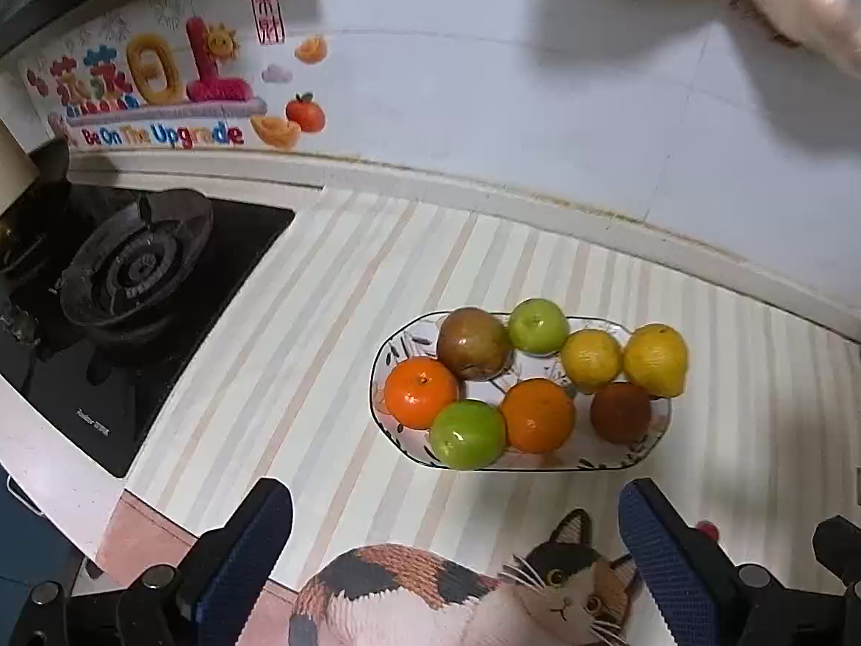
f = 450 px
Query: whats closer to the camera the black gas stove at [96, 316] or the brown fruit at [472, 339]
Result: The brown fruit.
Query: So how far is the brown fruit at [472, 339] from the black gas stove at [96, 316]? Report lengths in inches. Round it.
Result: About 18 in.
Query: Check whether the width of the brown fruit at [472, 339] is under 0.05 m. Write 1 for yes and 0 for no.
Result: 0
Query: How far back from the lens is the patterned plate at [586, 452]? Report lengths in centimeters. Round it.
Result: About 38 cm.
